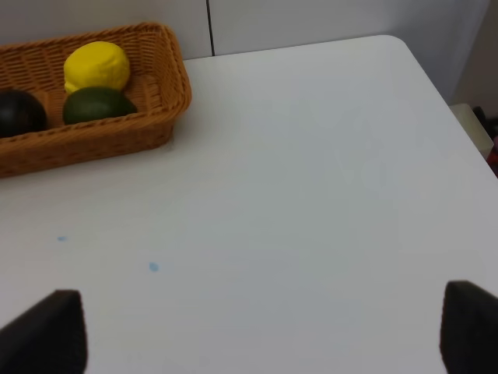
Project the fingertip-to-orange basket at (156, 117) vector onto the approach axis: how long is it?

about 363 millimeters

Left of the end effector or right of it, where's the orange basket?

left

